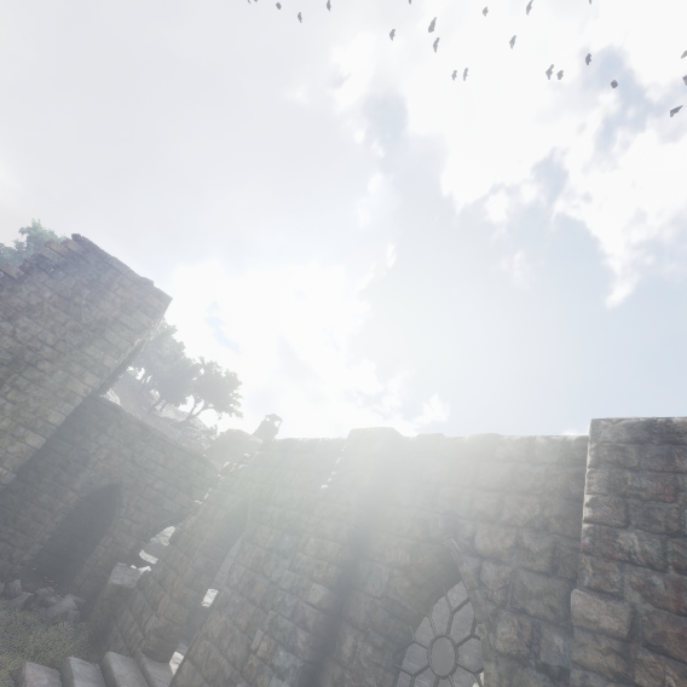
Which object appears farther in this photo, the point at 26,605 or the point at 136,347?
the point at 136,347

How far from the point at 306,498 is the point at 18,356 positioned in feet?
37.7

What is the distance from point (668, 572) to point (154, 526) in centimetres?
1602

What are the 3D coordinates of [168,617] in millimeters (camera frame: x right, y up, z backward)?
(-4405, -6922, -9848)

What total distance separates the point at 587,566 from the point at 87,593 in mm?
15957

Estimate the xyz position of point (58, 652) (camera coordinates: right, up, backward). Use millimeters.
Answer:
(-6628, -7206, -9108)

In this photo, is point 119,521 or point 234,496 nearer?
point 234,496

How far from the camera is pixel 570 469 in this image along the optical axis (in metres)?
5.17

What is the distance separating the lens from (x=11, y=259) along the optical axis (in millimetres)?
42397

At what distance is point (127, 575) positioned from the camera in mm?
12747

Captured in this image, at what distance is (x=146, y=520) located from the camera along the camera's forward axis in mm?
14825

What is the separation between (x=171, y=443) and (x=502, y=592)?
14338mm

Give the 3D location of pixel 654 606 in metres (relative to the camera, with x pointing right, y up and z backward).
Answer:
(2.82, -2.39, -3.52)

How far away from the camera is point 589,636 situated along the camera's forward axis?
146 inches

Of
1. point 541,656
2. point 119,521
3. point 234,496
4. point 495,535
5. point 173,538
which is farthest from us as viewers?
point 119,521

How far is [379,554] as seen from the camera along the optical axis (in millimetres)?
6502

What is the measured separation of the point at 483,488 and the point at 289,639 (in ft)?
12.8

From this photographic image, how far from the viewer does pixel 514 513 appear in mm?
5331

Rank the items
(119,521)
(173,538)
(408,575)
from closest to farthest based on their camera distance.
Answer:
(408,575) → (173,538) → (119,521)

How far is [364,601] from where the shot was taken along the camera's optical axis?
6122mm

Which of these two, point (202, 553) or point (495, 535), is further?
point (202, 553)

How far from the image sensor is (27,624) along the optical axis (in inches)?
418

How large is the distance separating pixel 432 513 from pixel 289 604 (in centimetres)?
297
